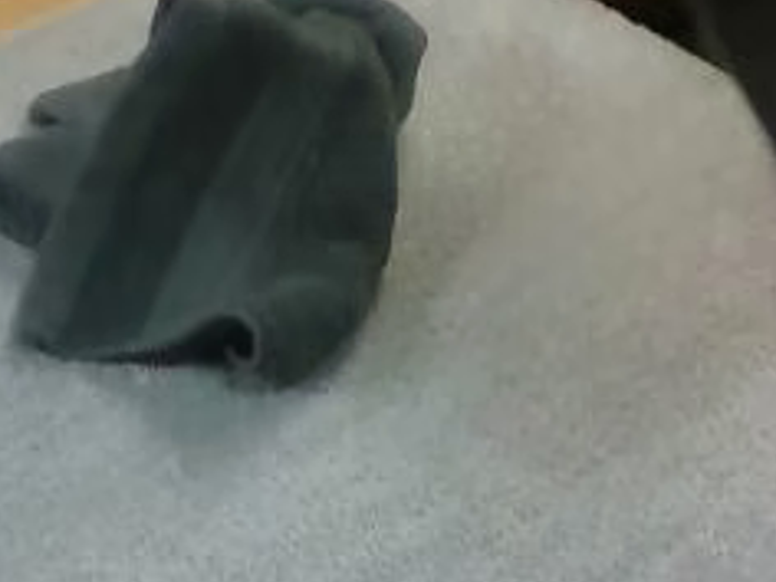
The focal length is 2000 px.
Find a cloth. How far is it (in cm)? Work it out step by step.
Position in the image: (198, 195)
Opposite edges: (2, 145), (397, 196)
Size in pixels = sqrt((397 - 2)**2 + (196 - 145)**2) = 398 px
Real size ~ 13.2 cm
Depth = focal length * real size / size in pixels = 2000 * 13.2 / 398 = 66.3 cm
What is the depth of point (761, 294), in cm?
69.0
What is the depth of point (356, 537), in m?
0.592
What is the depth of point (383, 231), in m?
0.660
